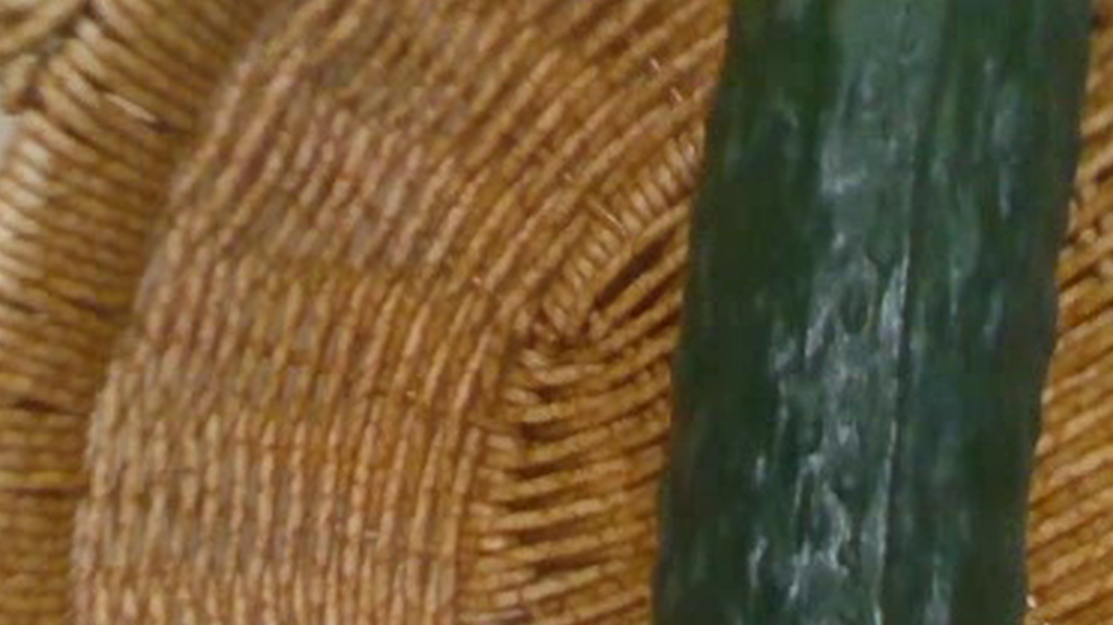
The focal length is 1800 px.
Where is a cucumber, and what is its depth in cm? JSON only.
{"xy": [881, 207], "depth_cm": 15.3}
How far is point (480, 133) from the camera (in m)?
0.244
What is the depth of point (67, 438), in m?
0.240
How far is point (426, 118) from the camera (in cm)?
24.1
